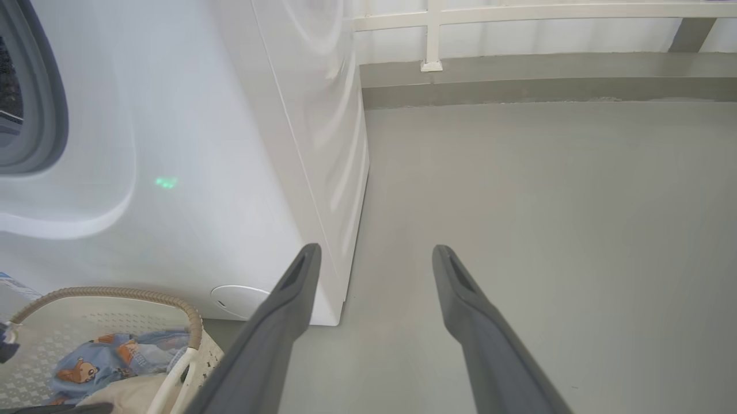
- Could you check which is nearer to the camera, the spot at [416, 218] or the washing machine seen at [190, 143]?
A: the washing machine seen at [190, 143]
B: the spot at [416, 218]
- A: the washing machine seen at [190, 143]
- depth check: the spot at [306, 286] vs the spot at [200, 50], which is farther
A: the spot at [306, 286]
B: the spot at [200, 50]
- B: the spot at [200, 50]
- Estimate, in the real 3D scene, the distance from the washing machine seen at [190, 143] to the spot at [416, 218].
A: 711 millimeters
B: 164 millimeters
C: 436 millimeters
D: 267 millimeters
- C: 436 millimeters
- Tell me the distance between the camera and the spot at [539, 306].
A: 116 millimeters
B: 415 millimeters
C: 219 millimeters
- B: 415 millimeters
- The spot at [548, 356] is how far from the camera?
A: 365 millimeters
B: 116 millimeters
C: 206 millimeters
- A: 365 millimeters
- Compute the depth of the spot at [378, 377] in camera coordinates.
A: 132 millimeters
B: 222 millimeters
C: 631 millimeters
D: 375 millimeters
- D: 375 millimeters
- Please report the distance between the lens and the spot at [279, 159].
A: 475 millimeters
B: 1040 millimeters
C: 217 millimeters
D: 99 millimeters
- C: 217 millimeters
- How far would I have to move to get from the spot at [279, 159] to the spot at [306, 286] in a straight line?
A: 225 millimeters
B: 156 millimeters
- B: 156 millimeters
